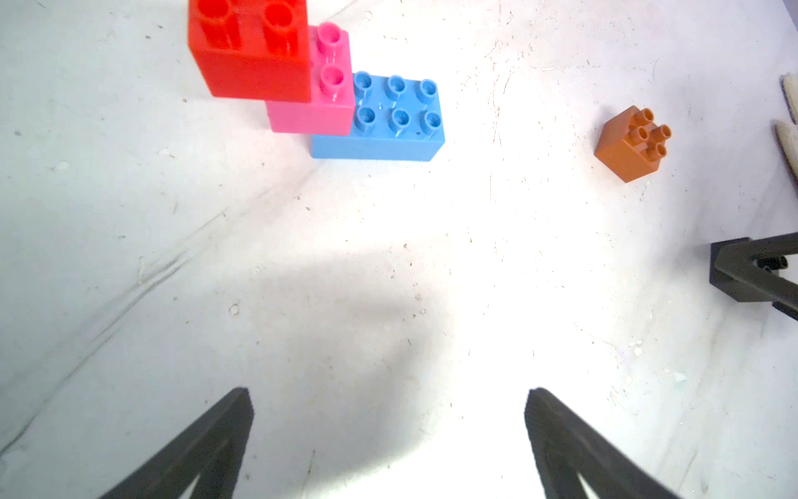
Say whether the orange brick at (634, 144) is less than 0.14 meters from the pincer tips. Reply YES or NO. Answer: NO
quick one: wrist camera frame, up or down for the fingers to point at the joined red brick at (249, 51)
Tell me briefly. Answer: Up, in the camera frame.
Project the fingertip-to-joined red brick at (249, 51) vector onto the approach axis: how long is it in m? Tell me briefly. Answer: 0.031 meters.
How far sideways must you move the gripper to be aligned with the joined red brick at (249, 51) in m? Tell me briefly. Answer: 0.040 meters to the left, roughly.
